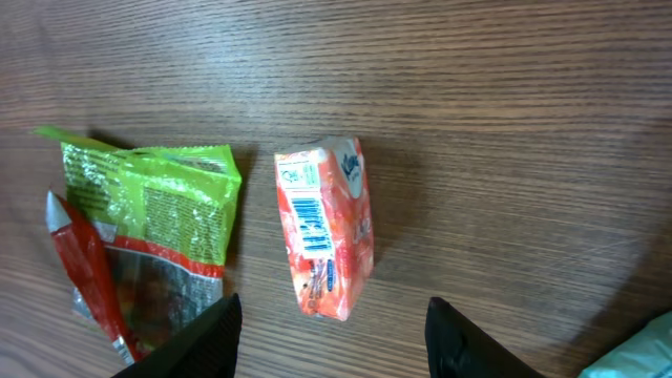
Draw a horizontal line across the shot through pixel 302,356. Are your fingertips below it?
No.
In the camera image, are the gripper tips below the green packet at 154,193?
Yes.
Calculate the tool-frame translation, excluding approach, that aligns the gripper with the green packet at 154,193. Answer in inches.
Move the gripper 4.5 in to the left and 0.8 in down.
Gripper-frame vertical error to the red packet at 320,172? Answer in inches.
The up/down offset of the red packet at 320,172 from the tool axis, in the gripper's frame, is 0.9 in up.
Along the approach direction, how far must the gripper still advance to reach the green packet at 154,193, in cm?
Approximately 12.2 cm.
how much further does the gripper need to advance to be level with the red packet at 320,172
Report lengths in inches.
1.9 in in the pointing direction.
